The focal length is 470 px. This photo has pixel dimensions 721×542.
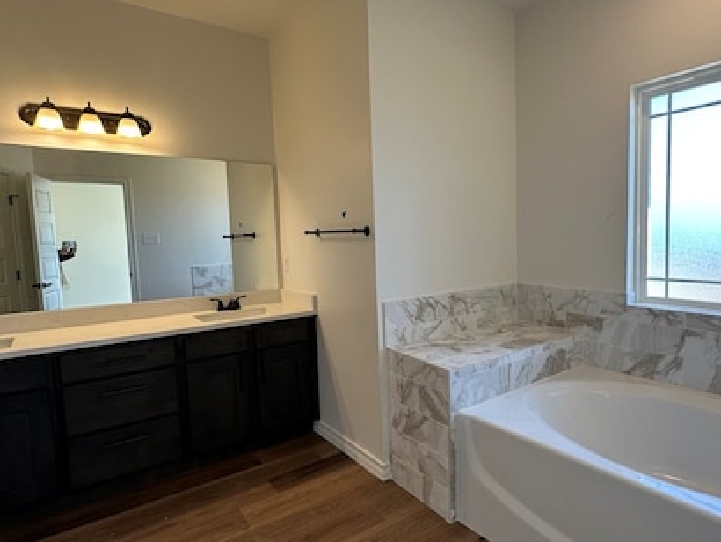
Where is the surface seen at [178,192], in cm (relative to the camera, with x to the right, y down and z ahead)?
(-115, -51, 331)

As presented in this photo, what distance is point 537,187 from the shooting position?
9.37ft

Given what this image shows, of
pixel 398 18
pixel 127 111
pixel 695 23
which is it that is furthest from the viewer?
pixel 127 111

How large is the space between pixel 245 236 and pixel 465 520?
91.6 inches

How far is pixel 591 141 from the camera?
8.20 feet

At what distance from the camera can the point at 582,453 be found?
1667 millimetres

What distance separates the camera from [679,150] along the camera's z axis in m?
2.21

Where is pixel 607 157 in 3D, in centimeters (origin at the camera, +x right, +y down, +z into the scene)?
(137, -63, 242)

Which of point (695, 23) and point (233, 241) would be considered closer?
point (695, 23)

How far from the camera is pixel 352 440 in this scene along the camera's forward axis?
9.30 ft

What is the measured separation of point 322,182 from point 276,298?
3.44 feet

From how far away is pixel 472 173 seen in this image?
9.20 ft

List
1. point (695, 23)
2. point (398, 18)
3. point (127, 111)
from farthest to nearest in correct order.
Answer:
point (127, 111) → point (398, 18) → point (695, 23)

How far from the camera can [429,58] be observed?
8.55ft

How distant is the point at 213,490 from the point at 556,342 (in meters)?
2.01

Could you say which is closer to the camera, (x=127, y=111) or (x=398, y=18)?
(x=398, y=18)

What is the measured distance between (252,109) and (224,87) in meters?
0.22

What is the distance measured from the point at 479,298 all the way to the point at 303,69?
5.92 feet

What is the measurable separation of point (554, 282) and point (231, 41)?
2.68 metres

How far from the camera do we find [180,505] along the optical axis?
99.2 inches

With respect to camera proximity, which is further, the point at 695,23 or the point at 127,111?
the point at 127,111

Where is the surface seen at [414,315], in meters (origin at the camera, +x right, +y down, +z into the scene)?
(0.32, 0.25, 2.61)

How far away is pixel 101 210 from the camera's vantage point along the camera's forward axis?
122 inches
